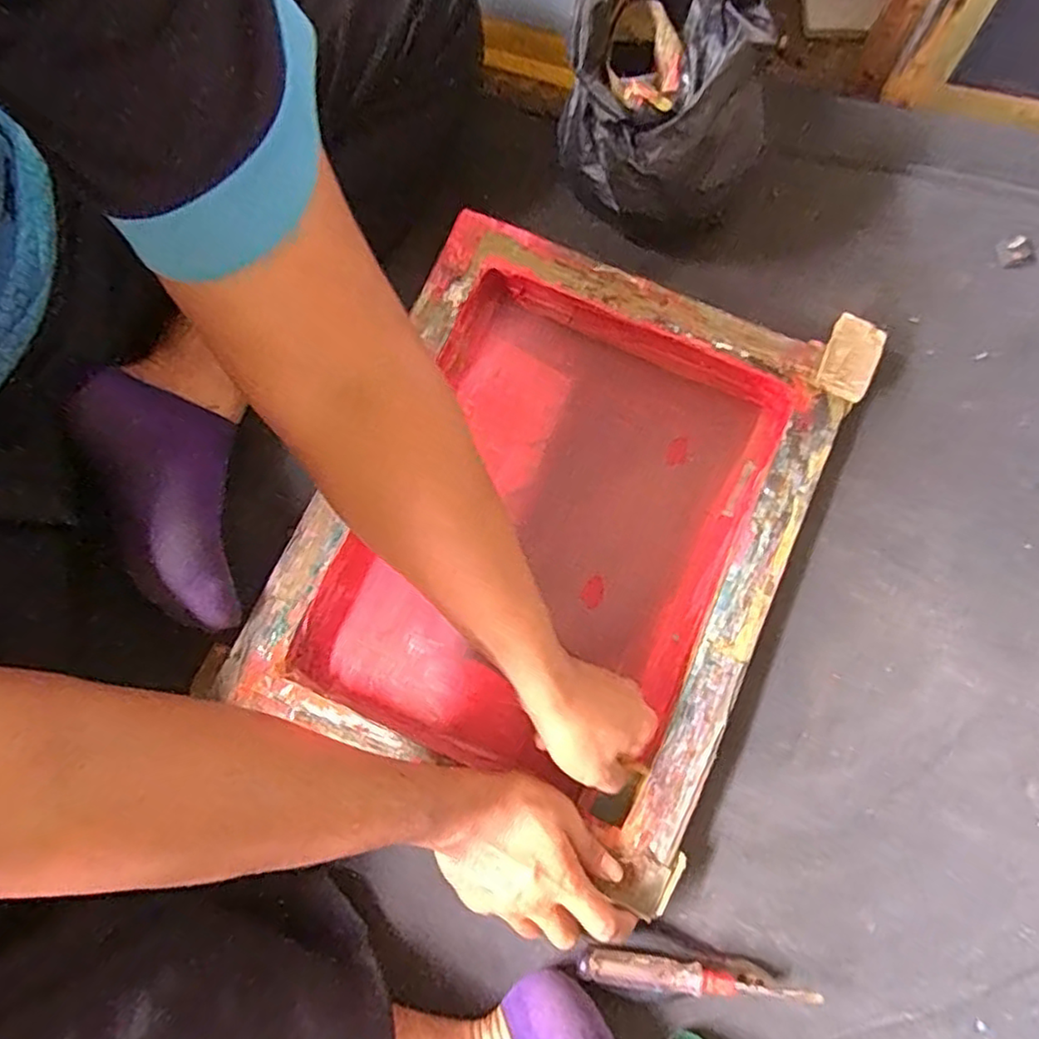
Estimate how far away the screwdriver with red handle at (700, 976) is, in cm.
48.5
